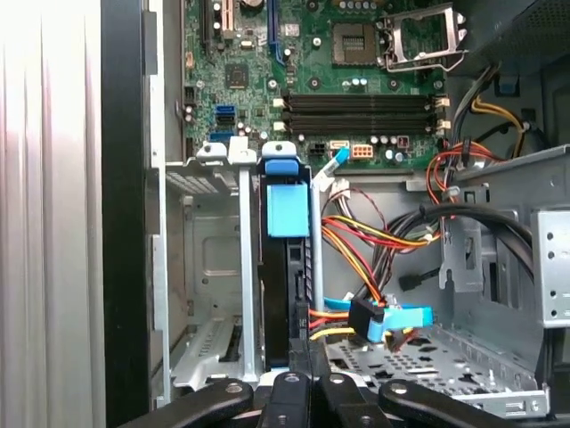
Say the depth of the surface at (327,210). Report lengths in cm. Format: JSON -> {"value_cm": 33.1}
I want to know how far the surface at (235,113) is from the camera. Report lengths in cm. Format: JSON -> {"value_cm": 31.7}
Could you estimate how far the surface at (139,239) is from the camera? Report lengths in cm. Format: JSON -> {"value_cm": 15.8}
